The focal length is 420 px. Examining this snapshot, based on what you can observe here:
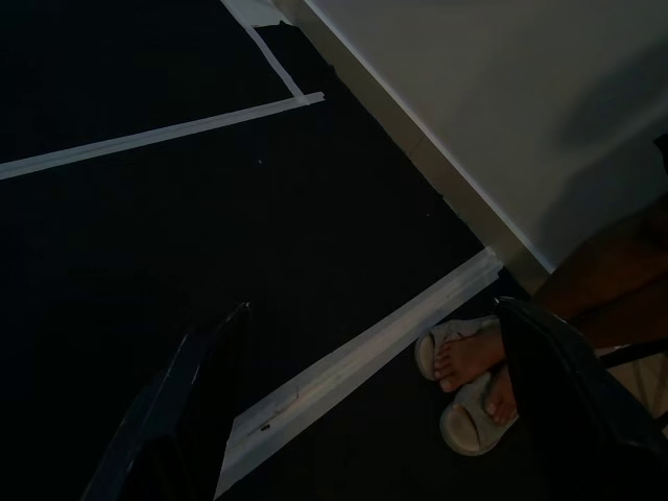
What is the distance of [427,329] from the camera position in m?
0.958

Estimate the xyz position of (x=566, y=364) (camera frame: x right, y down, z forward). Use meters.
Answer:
(0.043, 0.022, 0.078)

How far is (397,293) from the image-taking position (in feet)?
3.211

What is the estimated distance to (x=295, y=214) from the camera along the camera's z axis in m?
1.000

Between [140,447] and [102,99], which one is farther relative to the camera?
[102,99]

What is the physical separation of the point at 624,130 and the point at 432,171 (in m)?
0.470

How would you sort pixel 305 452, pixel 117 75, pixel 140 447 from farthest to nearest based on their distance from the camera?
pixel 117 75 → pixel 305 452 → pixel 140 447

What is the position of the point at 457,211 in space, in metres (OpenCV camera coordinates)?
(0.340, -0.095, 1.175)

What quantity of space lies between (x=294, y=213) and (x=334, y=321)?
27.7cm

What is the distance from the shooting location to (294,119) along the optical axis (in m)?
1.166

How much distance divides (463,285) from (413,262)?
0.142m

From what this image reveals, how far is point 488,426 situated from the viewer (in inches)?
33.59

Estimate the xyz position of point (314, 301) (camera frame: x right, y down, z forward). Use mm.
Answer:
(-44, 118, 902)

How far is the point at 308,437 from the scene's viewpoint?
2.493 feet

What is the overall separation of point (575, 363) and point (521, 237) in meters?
1.075

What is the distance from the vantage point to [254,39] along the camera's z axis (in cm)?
128.9

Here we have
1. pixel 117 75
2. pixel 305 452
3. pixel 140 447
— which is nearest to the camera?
pixel 140 447

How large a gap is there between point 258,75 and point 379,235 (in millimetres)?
588

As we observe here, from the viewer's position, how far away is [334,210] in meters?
1.045

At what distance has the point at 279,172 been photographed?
3.441 ft

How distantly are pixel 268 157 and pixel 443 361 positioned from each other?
0.635 meters

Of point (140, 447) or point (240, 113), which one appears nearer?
point (140, 447)

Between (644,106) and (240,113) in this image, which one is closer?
(644,106)
